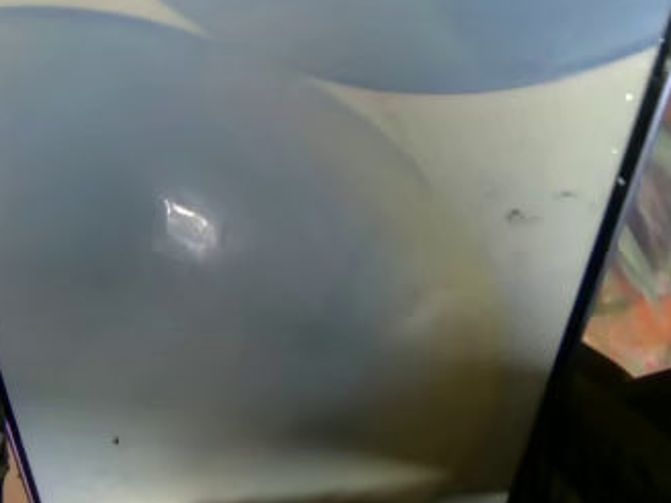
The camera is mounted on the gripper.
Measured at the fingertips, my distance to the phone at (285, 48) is 54mm.
